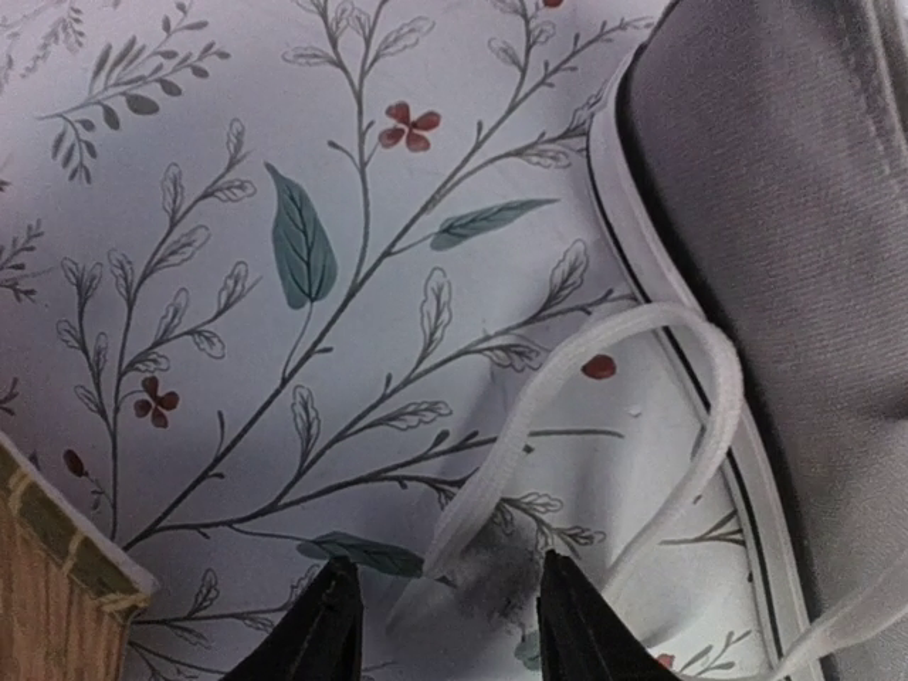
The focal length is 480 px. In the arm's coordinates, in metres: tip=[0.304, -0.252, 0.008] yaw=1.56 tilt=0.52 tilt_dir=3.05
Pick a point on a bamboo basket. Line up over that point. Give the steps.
Bamboo basket: pixel (74, 592)
Where the gripper would land: (450, 569)
Gap right in the image: about -0.076 m
Gap up in the image: about -0.001 m
Image right, in the arm's axes = (cos(yaw), sin(yaw)) = (cos(1.56), sin(1.56)) = (0.011, 1.000)
Image up, in the arm's axes = (-sin(yaw), cos(yaw)) = (-1.000, 0.011)
Move = gap right * image right + gap up * image up = -0.076 * (0.011, 1.000) + (-0.001) * (-1.000, 0.011) = (0.000, -0.076) m
Target = tip + move = (0.304, -0.252) + (0.000, -0.076) = (0.304, -0.328) m
Length of the move = sqrt(0.000^2 + (-0.076)^2) = 0.076 m
Lined up to begin with (within 0.02 m)? 0.076 >= 0.02, so no
